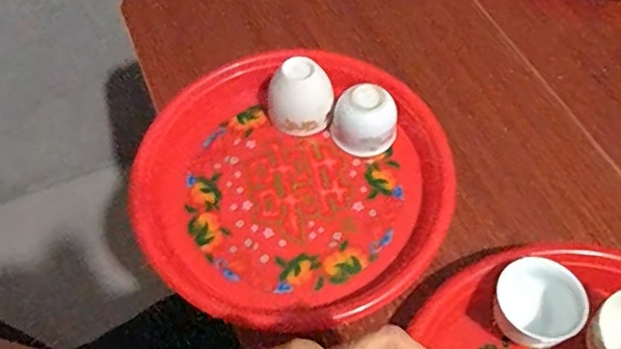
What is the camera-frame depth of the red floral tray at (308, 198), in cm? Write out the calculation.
Edge pixels: (128, 190), (455, 190)
Physical size across the line of sight ≈ 25.7 cm
Apparent size = 455 − 128 = 327 px
Focal length ≈ 590 px
Depth = focal length × physical size / apparent size = 590 × 25.7 / 327 = 46.4 cm
